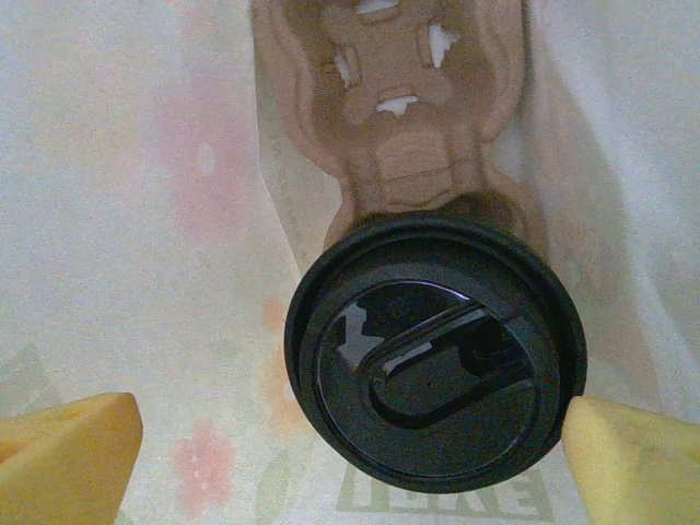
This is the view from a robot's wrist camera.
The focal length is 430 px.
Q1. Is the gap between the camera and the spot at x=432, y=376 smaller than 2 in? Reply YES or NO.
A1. NO

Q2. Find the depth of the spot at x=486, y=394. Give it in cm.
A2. Looks like 11.9 cm.

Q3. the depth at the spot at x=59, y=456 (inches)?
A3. Roughly 2.8 in.

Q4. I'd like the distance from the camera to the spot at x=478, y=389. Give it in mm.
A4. I'd estimate 119 mm.

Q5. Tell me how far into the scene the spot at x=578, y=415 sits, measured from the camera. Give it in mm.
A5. 89 mm from the camera.

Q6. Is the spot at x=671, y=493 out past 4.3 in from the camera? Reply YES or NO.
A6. NO

